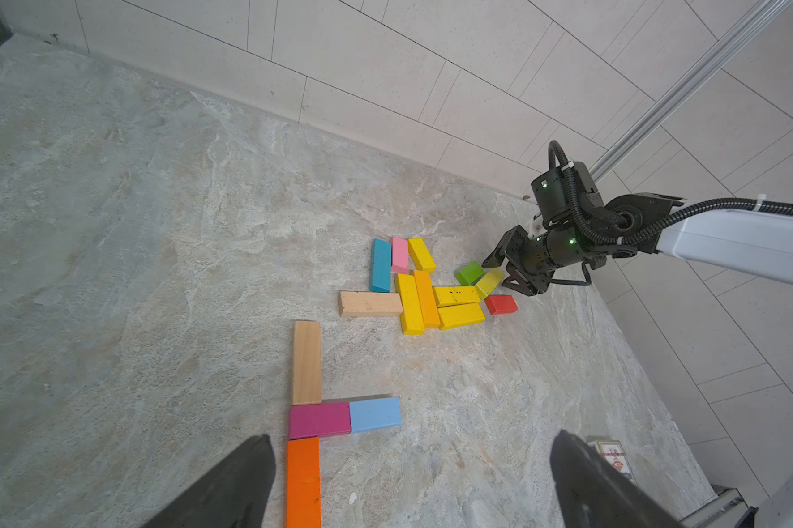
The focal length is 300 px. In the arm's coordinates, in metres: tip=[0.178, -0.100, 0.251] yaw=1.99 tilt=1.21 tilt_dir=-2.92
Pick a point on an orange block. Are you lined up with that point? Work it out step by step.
Orange block: pixel (304, 481)
Spot straight below the gripper: (290, 505)
Error right in the picture ≈ 0.007 m
Error up in the picture ≈ 0.016 m
Picture right, in the arm's axes = (cos(yaw), sin(yaw)) = (cos(1.99), sin(1.99)) = (-0.407, 0.913)
Picture up, in the arm's axes = (-sin(yaw), cos(yaw)) = (-0.913, -0.407)
Move = error right × picture right + error up × picture up = 0.007 × (-0.407, 0.913) + 0.016 × (-0.913, -0.407) = (-0.017, 0.000) m
Goal = tip + move = (0.178, -0.100) + (-0.017, 0.000) = (0.161, -0.100) m
Distance to move = √((-0.017)² + 0.000²) = 0.017 m
Lined up (within 0.02 m)? 0.017 < 0.02, so yes
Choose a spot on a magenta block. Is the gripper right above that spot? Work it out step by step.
Magenta block: pixel (320, 419)
Spot straight below the gripper: (290, 505)
Error right in the picture ≈ 0.011 m
Error up in the picture ≈ 0.065 m
Picture right, in the arm's axes = (cos(yaw), sin(yaw)) = (cos(1.99), sin(1.99)) = (-0.407, 0.913)
Picture up, in the arm's axes = (-sin(yaw), cos(yaw)) = (-0.913, -0.407)
Move = error right × picture right + error up × picture up = 0.011 × (-0.407, 0.913) + 0.065 × (-0.913, -0.407) = (-0.064, -0.016) m
Goal = tip + move = (0.178, -0.100) + (-0.064, -0.016) = (0.114, -0.116) m
Distance to move = √((-0.064)² + (-0.016)²) = 0.066 m
Lined up (within 0.02 m)? 0.066 ≥ 0.02, so no
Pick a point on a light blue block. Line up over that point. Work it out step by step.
Light blue block: pixel (375, 414)
Spot straight below the gripper: (290, 505)
Error right in the picture ≈ 0.068 m
Error up in the picture ≈ 0.077 m
Picture right, in the arm's axes = (cos(yaw), sin(yaw)) = (cos(1.99), sin(1.99)) = (-0.407, 0.913)
Picture up, in the arm's axes = (-sin(yaw), cos(yaw)) = (-0.913, -0.407)
Move = error right × picture right + error up × picture up = 0.068 × (-0.407, 0.913) + 0.077 × (-0.913, -0.407) = (-0.098, 0.031) m
Goal = tip + move = (0.178, -0.100) + (-0.098, 0.031) = (0.080, -0.069) m
Distance to move = √((-0.098)² + 0.031²) = 0.103 m
Already lined up (within 0.02 m)? 0.103 ≥ 0.02, so no
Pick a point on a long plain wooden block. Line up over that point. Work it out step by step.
Long plain wooden block: pixel (307, 363)
Spot straight below the gripper: (290, 505)
Error right in the picture ≈ -0.011 m (measured in the arm's xy plane; from this camera angle, the point appears right of the landing spot)
Error up in the picture ≈ 0.115 m
Picture right, in the arm's axes = (cos(yaw), sin(yaw)) = (cos(1.99), sin(1.99)) = (-0.407, 0.913)
Picture up, in the arm's axes = (-sin(yaw), cos(yaw)) = (-0.913, -0.407)
Move = error right × picture right + error up × picture up = -0.011 × (-0.407, 0.913) + 0.115 × (-0.913, -0.407) = (-0.101, -0.057) m
Goal = tip + move = (0.178, -0.100) + (-0.101, -0.057) = (0.077, -0.157) m
Distance to move = √((-0.101)² + (-0.057)²) = 0.116 m
Already lined up (within 0.02 m)? 0.116 ≥ 0.02, so no
